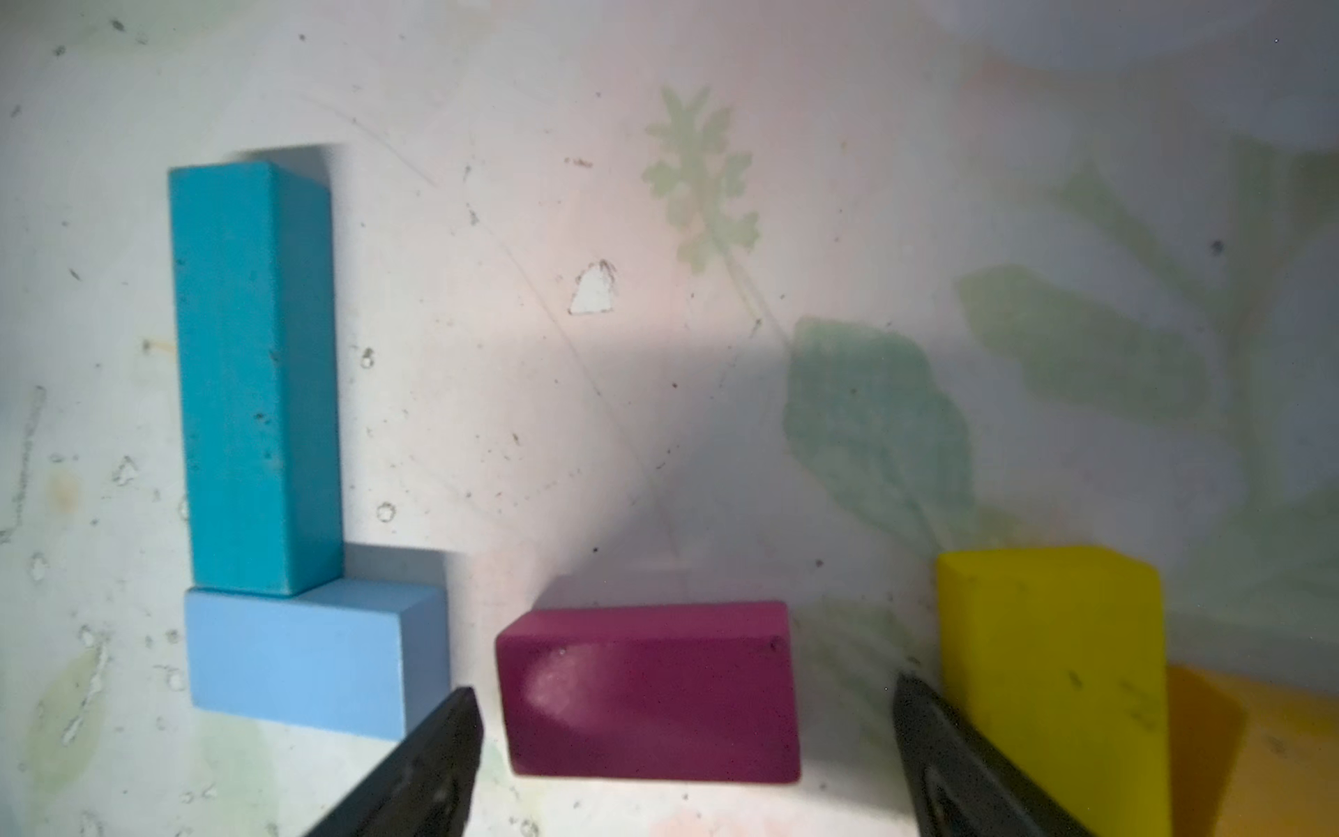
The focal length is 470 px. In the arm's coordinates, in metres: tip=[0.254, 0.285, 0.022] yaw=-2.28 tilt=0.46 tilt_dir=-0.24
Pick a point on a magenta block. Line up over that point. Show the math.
Magenta block: at (648, 692)
Spot straight below the gripper: (693, 698)
Offset right in the picture ≈ -0.007 m
Offset up in the picture ≈ 0.003 m
Picture right, in the arm's axes = (cos(yaw), sin(yaw)) = (cos(-2.28), sin(-2.28)) = (-0.651, -0.759)
Picture up, in the arm's axes = (-sin(yaw), cos(yaw)) = (0.759, -0.651)
Move = offset right * picture right + offset up * picture up = -0.007 * (-0.651, -0.759) + 0.003 * (0.759, -0.651) = (0.007, 0.003) m
Target = tip + move = (0.254, 0.285) + (0.007, 0.003) = (0.261, 0.288) m
Length of the move = sqrt(0.007^2 + 0.003^2) = 0.008 m
Already lined up (within 0.02 m)? 0.008 < 0.02, so yes
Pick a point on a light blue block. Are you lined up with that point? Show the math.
Light blue block: at (296, 651)
Spot straight below the gripper: (693, 698)
Offset right in the picture ≈ -0.087 m
Offset up in the picture ≈ 0.003 m
Picture right, in the arm's axes = (cos(yaw), sin(yaw)) = (cos(-2.28), sin(-2.28)) = (-0.651, -0.759)
Picture up, in the arm's axes = (-sin(yaw), cos(yaw)) = (0.759, -0.651)
Move = offset right * picture right + offset up * picture up = -0.087 * (-0.651, -0.759) + 0.003 * (0.759, -0.651) = (0.059, 0.064) m
Target = tip + move = (0.254, 0.285) + (0.059, 0.064) = (0.313, 0.349) m
Length of the move = sqrt(0.059^2 + 0.064^2) = 0.087 m
Lined up (within 0.02 m)? 0.087 >= 0.02, so no
